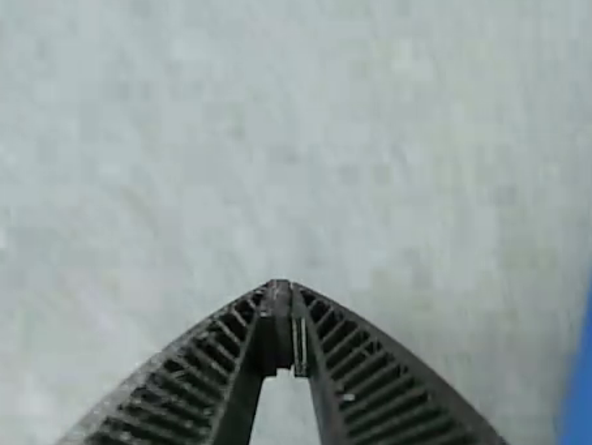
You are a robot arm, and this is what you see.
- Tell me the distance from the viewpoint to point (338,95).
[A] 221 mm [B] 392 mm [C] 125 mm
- A
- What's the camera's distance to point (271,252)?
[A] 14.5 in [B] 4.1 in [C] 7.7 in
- C
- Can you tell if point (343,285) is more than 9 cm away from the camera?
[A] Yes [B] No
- A
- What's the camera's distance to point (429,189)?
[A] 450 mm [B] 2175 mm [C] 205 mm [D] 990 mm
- C
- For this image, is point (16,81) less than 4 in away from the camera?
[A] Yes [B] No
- B
